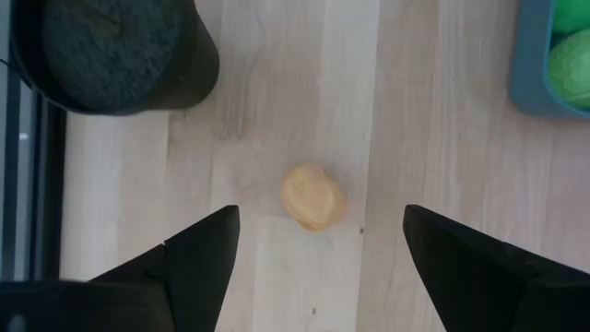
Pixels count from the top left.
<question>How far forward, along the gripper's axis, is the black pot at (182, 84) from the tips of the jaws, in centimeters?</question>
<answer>11.6 centimeters</answer>
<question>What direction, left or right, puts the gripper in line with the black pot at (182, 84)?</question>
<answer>left</answer>
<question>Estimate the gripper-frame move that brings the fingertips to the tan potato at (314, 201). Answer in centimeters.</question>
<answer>right 0.3 centimeters, down 4.4 centimeters, forward 10.6 centimeters</answer>
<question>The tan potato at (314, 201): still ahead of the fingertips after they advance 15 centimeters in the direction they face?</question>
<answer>no</answer>
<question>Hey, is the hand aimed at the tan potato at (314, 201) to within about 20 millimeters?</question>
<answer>no</answer>
